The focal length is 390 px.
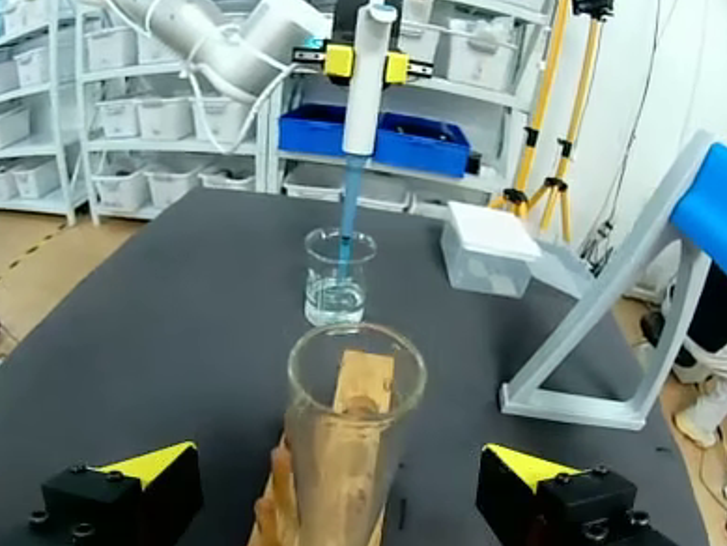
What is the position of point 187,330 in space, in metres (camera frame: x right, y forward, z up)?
(-0.169, 0.351, -0.053)

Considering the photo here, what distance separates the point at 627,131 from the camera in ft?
6.259

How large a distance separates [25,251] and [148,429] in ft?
7.944

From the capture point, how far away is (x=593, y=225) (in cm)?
223.9

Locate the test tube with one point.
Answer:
(348,455)

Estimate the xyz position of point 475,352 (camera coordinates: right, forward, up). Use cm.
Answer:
(11.3, 37.7, -7.7)

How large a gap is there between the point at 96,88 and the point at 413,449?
9.386 feet

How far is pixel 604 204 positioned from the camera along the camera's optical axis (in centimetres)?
216.3

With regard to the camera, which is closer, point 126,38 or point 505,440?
point 505,440

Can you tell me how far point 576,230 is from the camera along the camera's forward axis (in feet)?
7.479

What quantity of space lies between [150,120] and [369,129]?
6.310 ft

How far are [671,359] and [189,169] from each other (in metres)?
2.217

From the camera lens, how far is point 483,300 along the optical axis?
0.462 m

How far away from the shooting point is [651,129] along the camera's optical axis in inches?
73.74

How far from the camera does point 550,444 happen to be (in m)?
0.286

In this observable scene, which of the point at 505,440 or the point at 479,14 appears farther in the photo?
the point at 479,14

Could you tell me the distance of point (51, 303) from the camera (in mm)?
1415
